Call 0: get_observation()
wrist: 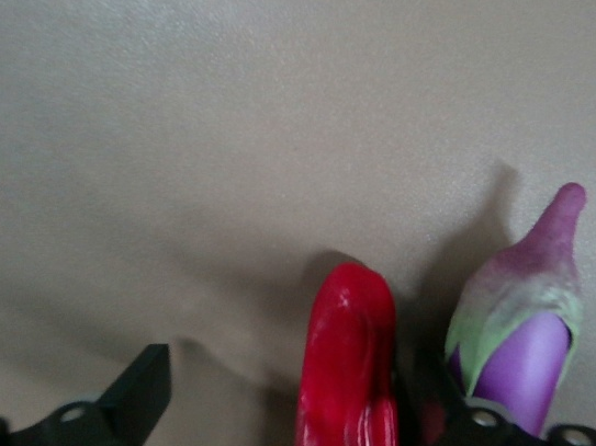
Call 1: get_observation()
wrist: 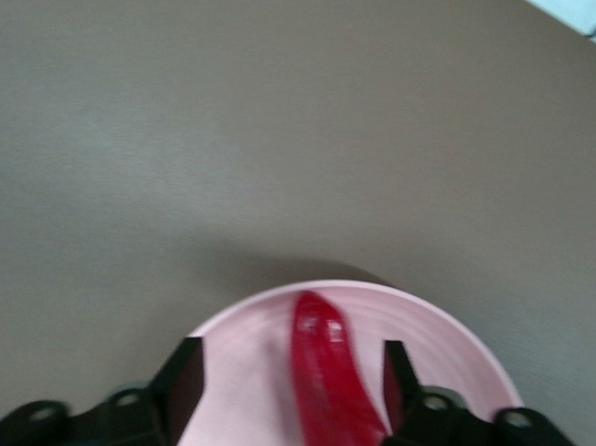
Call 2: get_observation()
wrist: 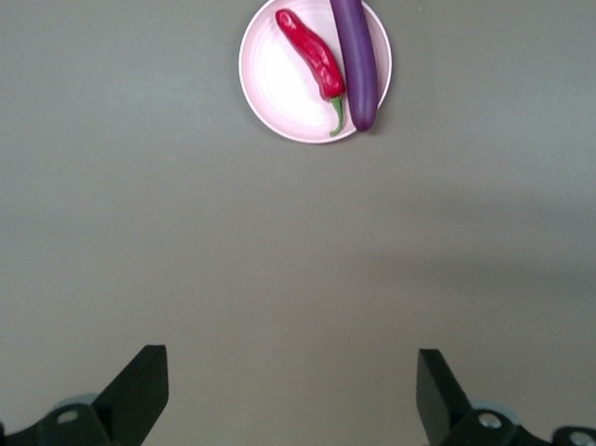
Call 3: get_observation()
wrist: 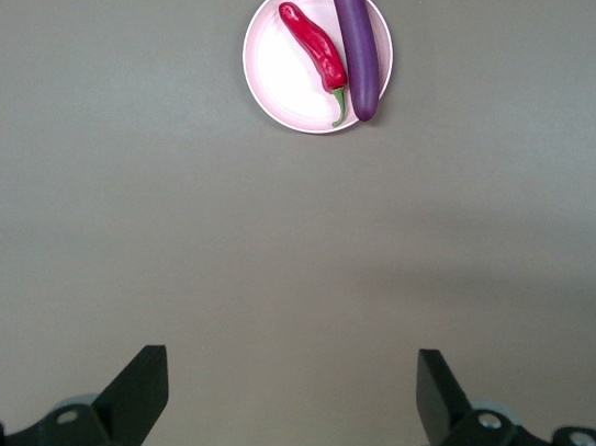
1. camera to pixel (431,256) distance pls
About 60.4 cm.
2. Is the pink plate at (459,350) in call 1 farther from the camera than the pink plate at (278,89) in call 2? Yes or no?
No.
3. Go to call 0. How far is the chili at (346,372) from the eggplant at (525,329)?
About 5.4 cm.
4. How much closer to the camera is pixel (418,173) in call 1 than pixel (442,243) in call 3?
36.7 cm.
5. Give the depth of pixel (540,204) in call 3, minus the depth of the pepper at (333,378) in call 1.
38.7 cm.
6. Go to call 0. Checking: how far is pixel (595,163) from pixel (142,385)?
About 16.5 cm.
